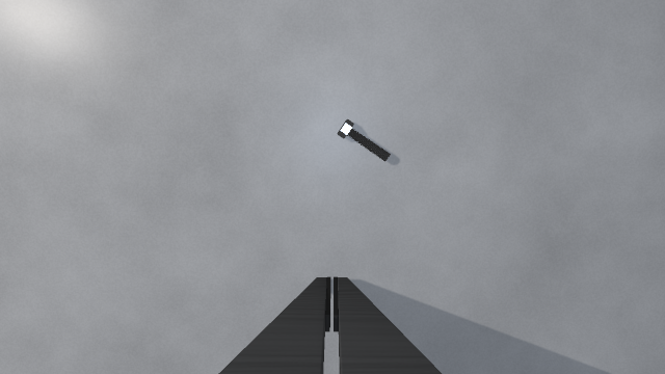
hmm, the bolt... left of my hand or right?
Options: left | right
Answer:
right
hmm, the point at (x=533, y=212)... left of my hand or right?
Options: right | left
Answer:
right
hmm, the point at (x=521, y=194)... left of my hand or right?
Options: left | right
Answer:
right
